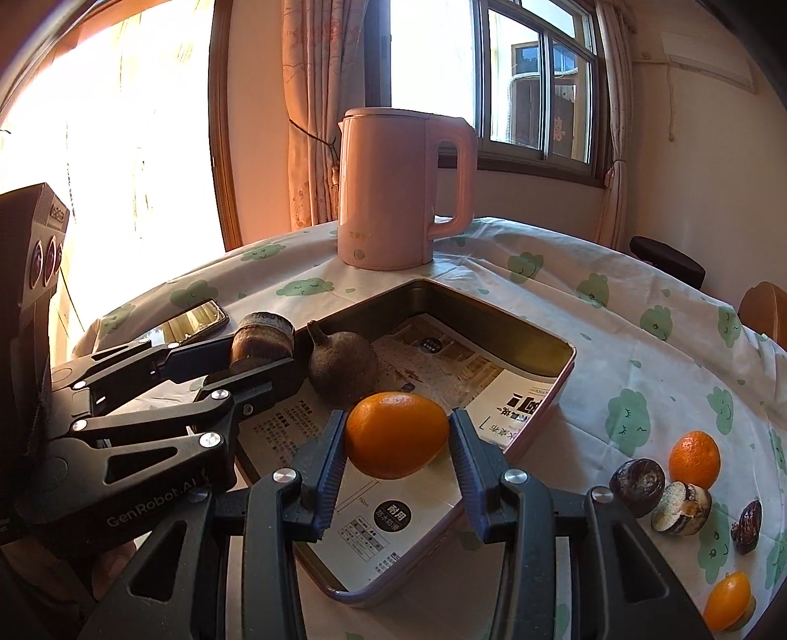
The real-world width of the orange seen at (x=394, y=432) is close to 4 cm.
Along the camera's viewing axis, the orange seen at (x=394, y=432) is 10 cm out.
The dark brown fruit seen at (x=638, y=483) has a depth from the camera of 12 cm.
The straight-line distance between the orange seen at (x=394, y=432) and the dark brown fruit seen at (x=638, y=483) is 15 cm.
